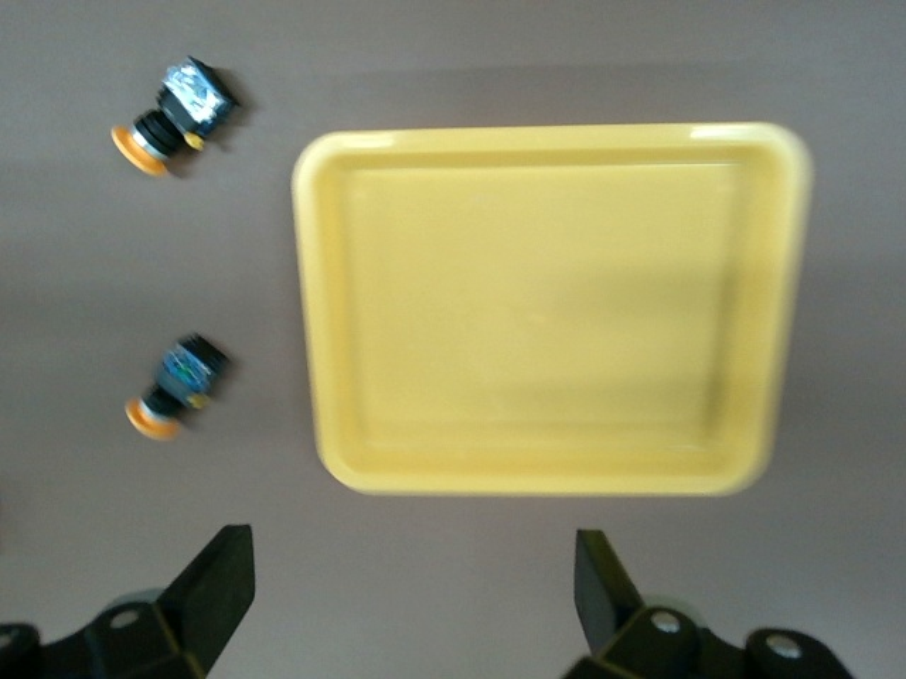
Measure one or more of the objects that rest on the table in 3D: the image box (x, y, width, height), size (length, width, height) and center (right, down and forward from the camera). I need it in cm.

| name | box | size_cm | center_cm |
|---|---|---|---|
| yellow plastic tray | [293, 123, 517, 371] | [33.9, 26.3, 2.9] | [6.6, -1.2, 39.7] |

